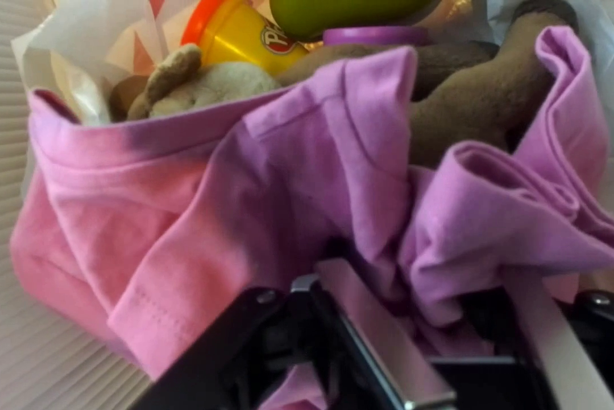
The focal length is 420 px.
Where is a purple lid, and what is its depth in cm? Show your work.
Position in the image: (375, 35)
Edge pixels: (323, 35), (427, 36)
Size in pixels = √((427 − 323)² + (36 − 35)²) = 104 px
Physical size ≈ 4.6 cm
Depth = focal length × physical size ÷ size in pixels = 420 × 4.6 ÷ 104 = 18.6 cm
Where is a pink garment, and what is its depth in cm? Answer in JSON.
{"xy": [324, 159], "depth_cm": 11.9}
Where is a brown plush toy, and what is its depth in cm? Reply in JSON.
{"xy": [471, 103], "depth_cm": 13.9}
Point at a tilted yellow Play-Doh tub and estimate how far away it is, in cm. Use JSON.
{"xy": [239, 40], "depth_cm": 19.5}
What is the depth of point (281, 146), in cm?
12.0
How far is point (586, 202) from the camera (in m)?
0.107
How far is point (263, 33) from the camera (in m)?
0.199
